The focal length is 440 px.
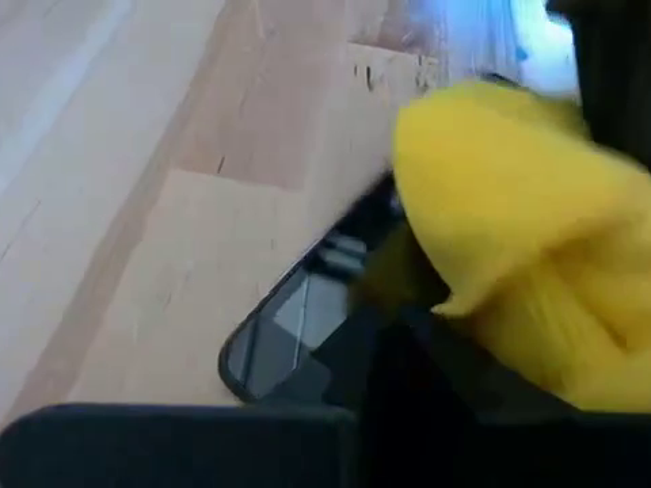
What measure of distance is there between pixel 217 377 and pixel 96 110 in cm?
9.2

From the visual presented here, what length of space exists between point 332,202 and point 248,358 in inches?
1.96

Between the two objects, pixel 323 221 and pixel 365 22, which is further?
pixel 365 22

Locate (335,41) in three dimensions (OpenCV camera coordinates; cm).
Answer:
(0.4, -7.5, 16.3)

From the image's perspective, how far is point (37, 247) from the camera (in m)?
0.11

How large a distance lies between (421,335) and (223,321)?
48 mm

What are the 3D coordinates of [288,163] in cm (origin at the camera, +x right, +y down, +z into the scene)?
(-1.1, -2.4, 13.3)

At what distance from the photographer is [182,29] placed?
16.0 centimetres

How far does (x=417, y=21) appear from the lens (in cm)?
17.4

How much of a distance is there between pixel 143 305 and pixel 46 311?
0.02 m

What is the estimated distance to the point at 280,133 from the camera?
0.14 meters

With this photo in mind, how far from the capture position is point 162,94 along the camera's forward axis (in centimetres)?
14.3

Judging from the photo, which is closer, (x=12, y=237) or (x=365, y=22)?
(x=12, y=237)

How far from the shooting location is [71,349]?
0.10m

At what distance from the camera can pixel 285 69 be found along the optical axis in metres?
0.15

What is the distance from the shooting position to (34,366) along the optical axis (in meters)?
0.10
